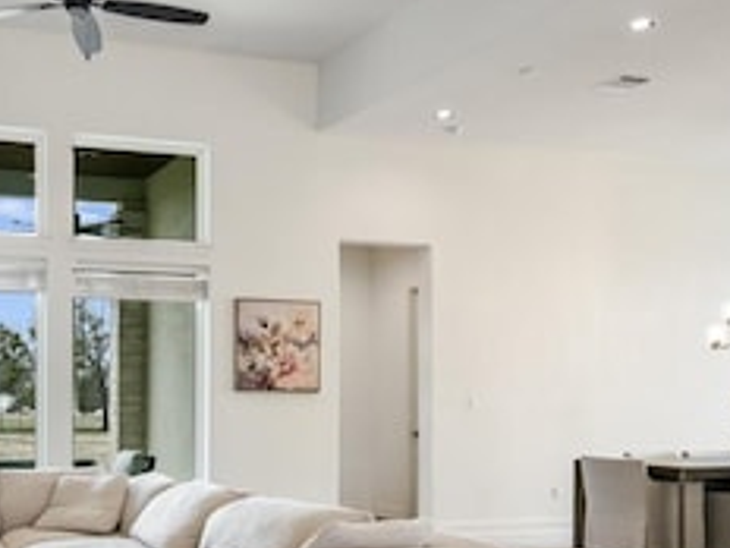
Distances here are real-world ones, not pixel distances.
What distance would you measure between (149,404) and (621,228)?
468 cm

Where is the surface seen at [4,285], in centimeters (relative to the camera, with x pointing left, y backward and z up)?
(267, -724, -6)

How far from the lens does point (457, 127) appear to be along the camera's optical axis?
8.72 m

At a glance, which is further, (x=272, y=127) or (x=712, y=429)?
(x=712, y=429)

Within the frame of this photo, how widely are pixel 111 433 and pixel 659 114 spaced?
484 centimetres

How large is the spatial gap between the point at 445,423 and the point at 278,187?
8.08 ft

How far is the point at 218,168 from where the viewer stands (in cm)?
818

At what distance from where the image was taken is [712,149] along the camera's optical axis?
9829 millimetres

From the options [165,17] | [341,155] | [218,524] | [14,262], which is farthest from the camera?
[341,155]

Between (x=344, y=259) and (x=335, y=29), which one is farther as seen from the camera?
(x=344, y=259)

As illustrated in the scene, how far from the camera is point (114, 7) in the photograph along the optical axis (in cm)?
497

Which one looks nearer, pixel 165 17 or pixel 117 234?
pixel 165 17

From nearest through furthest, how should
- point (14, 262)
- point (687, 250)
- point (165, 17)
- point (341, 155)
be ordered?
point (165, 17), point (14, 262), point (341, 155), point (687, 250)

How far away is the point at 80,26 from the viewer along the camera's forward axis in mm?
4953

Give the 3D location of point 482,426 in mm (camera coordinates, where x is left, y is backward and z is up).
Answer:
(-969, -9117, -1346)

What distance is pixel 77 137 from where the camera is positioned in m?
7.62

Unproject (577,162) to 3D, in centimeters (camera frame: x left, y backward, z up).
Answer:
(-179, -988, 94)

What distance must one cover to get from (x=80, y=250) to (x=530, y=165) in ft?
13.7

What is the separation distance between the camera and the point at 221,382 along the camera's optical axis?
7970 millimetres

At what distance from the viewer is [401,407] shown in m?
9.77

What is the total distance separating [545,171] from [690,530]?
340cm

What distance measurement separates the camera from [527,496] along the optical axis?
9230 mm

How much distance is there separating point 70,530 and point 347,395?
4.77 metres
